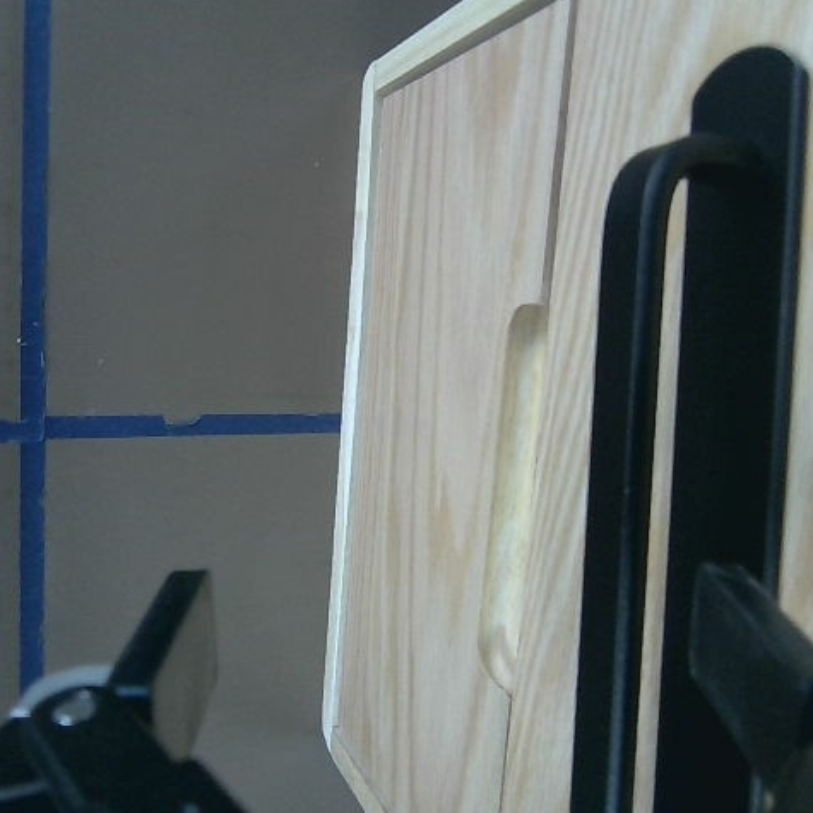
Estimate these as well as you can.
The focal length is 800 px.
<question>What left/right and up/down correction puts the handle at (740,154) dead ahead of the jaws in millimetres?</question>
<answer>Right 59 mm and up 86 mm</answer>
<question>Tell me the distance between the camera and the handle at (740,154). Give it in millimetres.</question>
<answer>163 mm</answer>
